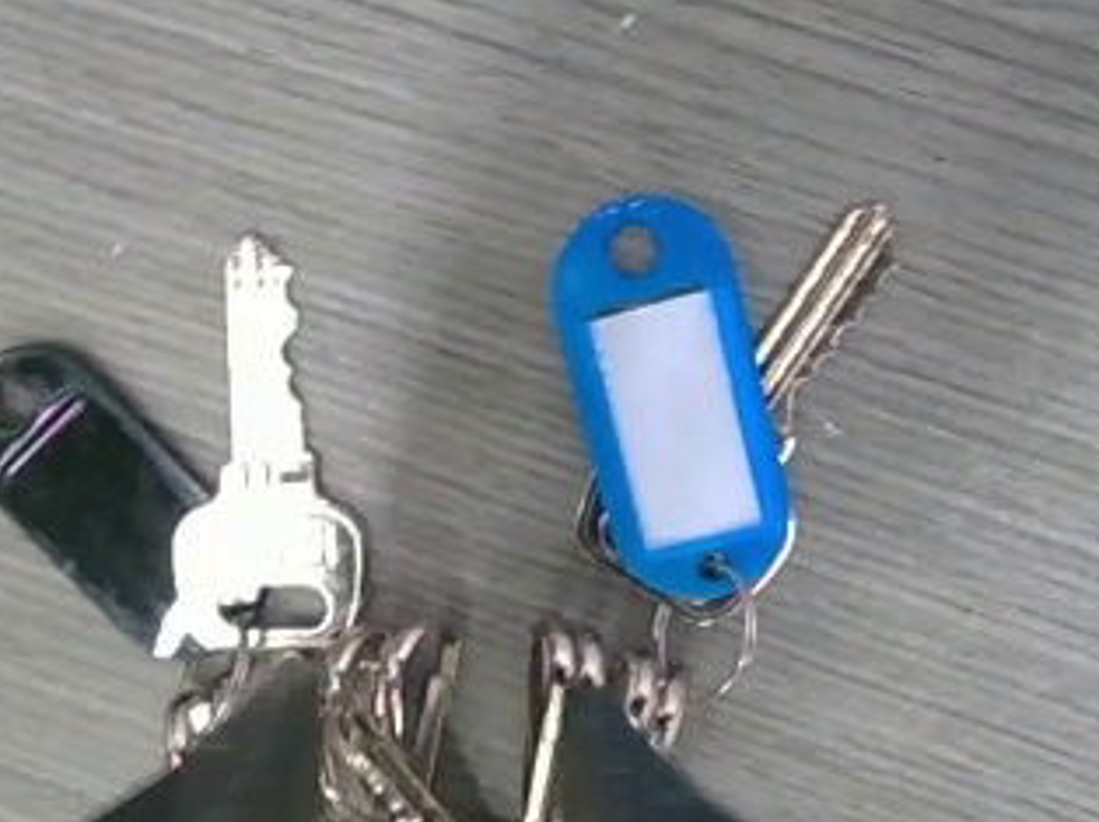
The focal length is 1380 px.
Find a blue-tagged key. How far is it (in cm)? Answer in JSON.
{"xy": [656, 341], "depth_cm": 15.9}
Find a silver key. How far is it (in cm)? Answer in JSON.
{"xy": [267, 557], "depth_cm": 18.0}
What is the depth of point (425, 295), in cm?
16.9
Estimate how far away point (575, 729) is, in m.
0.127
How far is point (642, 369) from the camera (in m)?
0.160
